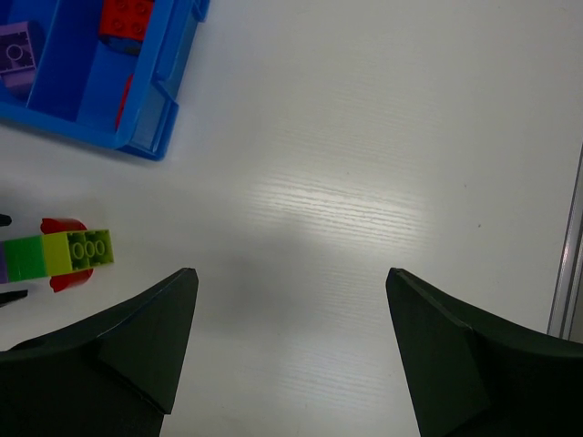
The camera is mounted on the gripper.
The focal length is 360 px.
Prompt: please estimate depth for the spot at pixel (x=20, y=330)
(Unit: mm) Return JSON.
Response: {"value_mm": 325}

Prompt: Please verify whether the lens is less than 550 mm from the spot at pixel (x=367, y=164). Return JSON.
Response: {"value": true}

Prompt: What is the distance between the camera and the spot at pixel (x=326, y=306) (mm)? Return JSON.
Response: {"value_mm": 330}

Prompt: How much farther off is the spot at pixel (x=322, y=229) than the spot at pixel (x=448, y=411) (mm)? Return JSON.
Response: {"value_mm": 238}

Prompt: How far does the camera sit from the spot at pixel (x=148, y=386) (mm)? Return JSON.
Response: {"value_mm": 99}

